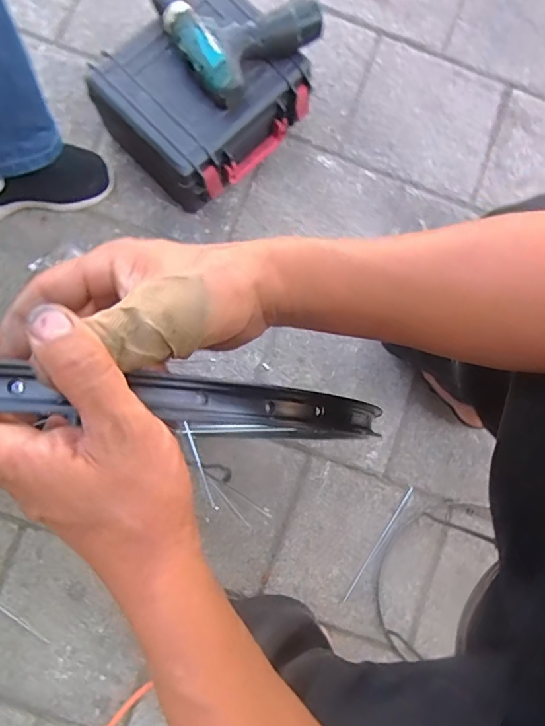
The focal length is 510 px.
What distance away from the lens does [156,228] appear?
0.862m

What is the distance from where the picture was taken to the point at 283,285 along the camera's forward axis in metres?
0.296

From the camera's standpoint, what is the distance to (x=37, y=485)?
22.6cm

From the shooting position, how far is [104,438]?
0.226 metres

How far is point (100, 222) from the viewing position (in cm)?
86.1

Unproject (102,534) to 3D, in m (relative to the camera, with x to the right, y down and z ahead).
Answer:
(-0.076, 0.078, 0.225)

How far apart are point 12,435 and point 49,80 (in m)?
0.909

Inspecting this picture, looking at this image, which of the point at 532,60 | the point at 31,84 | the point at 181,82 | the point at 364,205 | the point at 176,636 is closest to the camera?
the point at 176,636

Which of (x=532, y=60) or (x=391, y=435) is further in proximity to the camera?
(x=532, y=60)

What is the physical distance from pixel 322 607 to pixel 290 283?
589mm

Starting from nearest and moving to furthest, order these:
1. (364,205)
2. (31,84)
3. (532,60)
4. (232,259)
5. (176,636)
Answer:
(176,636), (232,259), (31,84), (364,205), (532,60)

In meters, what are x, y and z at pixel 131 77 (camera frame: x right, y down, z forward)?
(-0.197, -0.395, 0.795)

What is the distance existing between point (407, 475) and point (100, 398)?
0.634 meters

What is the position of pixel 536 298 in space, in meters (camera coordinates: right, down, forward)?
(0.143, -0.034, 0.275)

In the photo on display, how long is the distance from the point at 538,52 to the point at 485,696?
105.8cm

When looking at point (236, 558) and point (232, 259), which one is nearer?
point (232, 259)

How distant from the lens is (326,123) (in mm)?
908

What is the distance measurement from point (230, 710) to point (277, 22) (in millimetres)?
825

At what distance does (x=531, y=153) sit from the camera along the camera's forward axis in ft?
2.986

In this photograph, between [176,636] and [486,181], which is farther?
[486,181]

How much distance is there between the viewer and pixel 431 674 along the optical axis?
39.6 cm

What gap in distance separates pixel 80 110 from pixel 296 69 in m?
0.369

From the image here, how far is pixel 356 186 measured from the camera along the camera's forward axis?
0.878 meters
